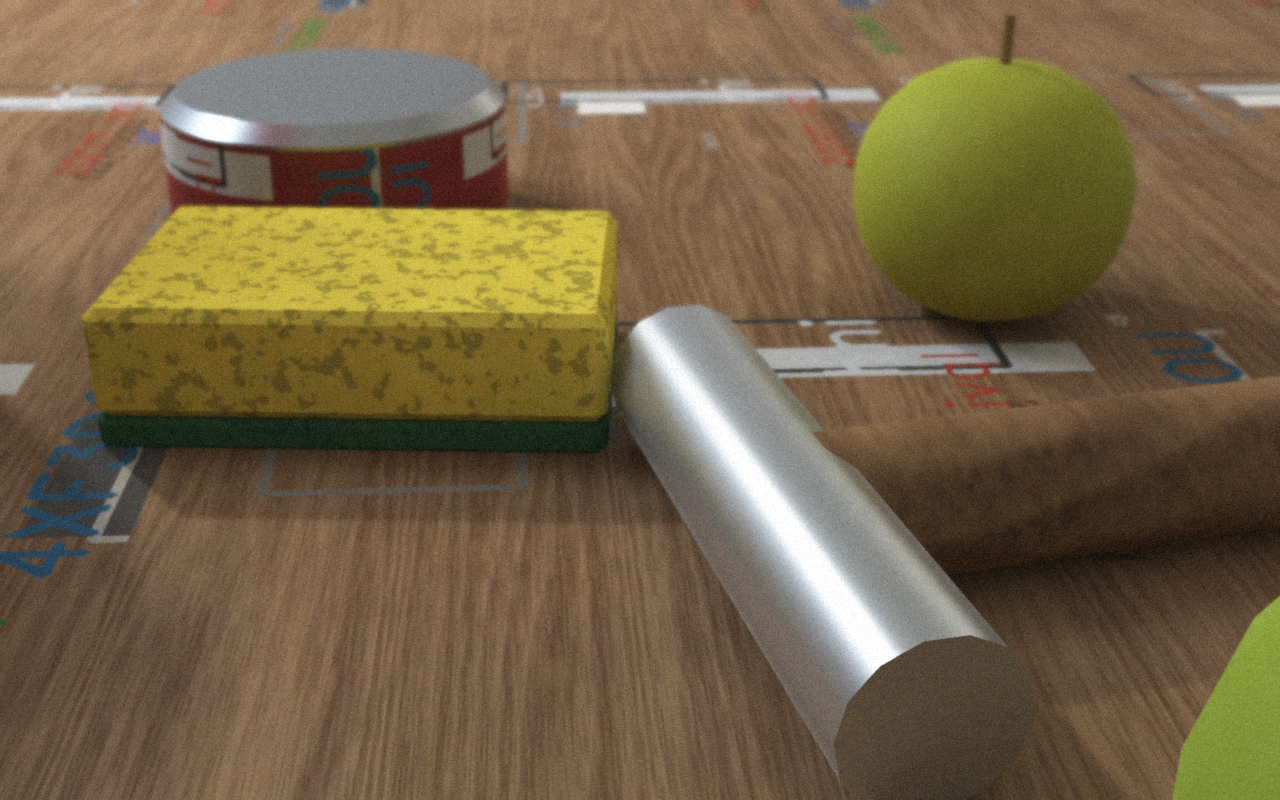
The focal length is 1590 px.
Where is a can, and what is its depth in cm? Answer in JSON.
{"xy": [337, 133], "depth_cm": 36.2}
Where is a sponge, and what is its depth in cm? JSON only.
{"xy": [361, 331], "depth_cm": 28.1}
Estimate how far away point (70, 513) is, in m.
0.270
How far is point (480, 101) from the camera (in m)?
0.386
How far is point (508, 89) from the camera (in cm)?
53.2
